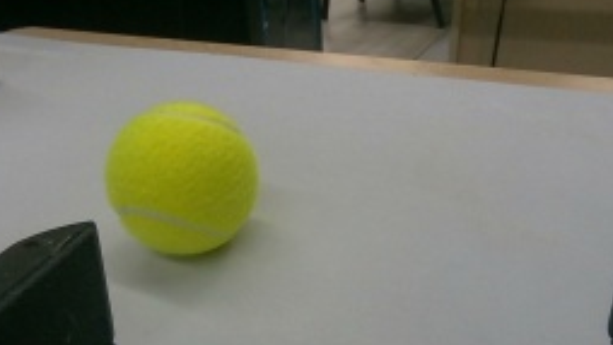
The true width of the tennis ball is 62 millimetres.
